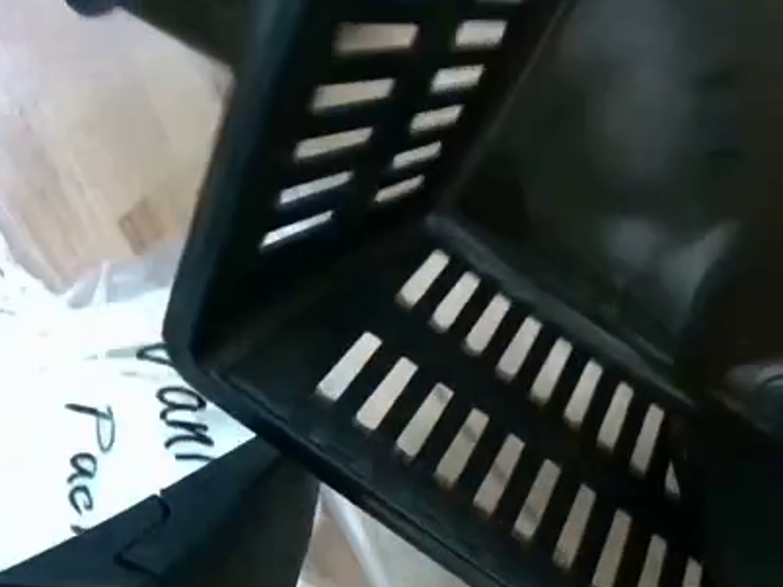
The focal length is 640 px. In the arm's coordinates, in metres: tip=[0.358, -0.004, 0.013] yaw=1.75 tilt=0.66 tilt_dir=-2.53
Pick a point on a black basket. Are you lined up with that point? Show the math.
Black basket: pixel (476, 342)
Spot straight below the gripper: (514, 444)
Offset right in the picture ≈ -0.005 m
Offset up in the picture ≈ 0.017 m
Picture right, in the arm's axes = (cos(yaw), sin(yaw)) = (cos(1.75), sin(1.75)) = (-0.178, 0.984)
Picture up, in the arm's axes = (-sin(yaw), cos(yaw)) = (-0.984, -0.178)
Move = offset right × picture right + offset up × picture up = -0.005 × (-0.178, 0.984) + 0.017 × (-0.984, -0.178) = (-0.016, -0.008) m
Goal = tip + move = (0.358, -0.004) + (-0.016, -0.008) = (0.342, -0.012) m
Distance to move = √((-0.016)² + (-0.008)²) = 0.018 m
Lined up (within 0.02 m)? 0.018 < 0.02, so yes
